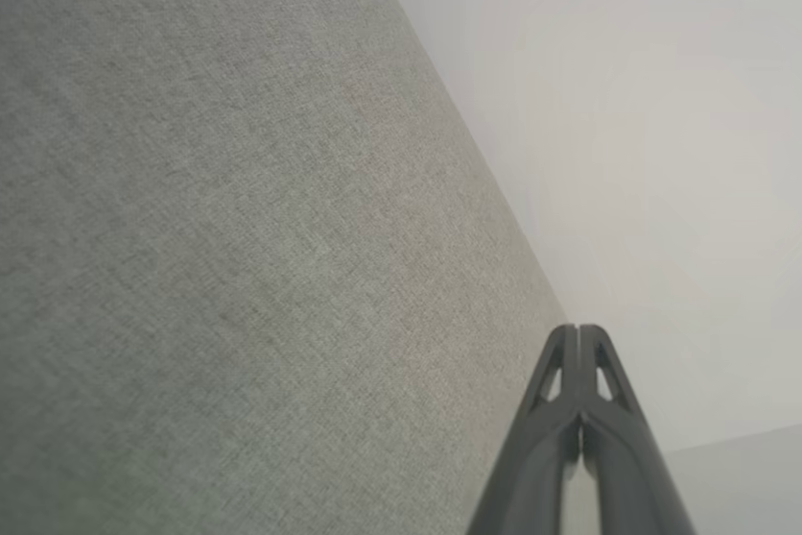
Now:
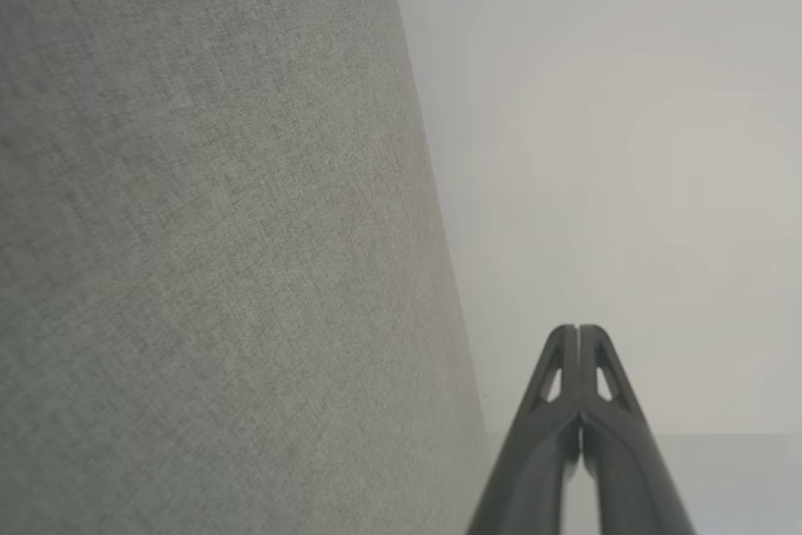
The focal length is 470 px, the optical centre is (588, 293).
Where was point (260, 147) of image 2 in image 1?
[379, 260]
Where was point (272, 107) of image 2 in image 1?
[379, 226]
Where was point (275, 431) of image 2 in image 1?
[453, 480]
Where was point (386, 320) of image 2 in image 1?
[516, 368]
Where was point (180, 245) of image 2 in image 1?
[347, 352]
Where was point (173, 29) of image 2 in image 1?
[296, 198]
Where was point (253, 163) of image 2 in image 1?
[378, 274]
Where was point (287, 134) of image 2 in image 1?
[395, 243]
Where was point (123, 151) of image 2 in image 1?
[291, 297]
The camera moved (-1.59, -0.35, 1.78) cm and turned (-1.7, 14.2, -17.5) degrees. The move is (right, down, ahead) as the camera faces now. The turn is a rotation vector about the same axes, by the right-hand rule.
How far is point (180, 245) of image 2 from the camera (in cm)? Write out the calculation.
In image 1: (347, 352)
Lens distortion: too large to triangulate
Depth ≈ 14.9 cm
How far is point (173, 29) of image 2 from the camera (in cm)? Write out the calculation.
In image 1: (296, 198)
Lens distortion: too large to triangulate
Depth ≈ 14.4 cm
